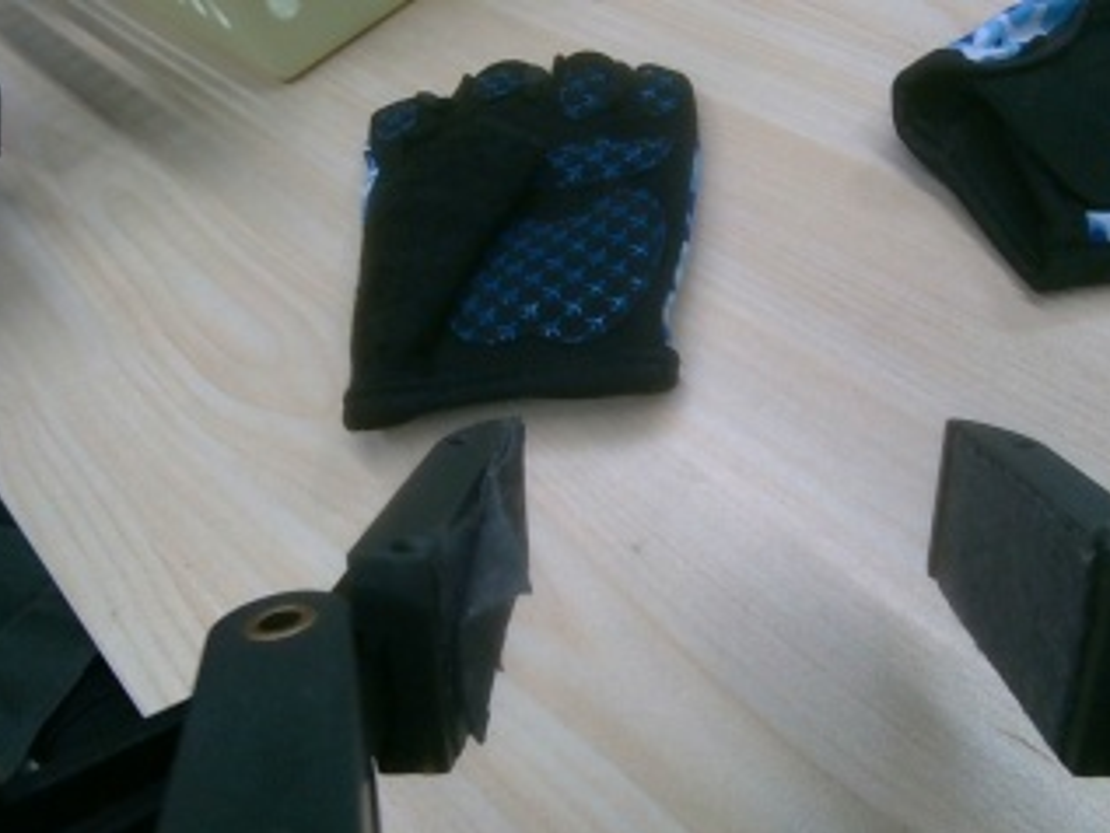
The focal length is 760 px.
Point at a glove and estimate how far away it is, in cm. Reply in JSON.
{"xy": [530, 173], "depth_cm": 18.7}
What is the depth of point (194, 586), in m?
0.150
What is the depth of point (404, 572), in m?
0.066
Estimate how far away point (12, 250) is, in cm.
21.7
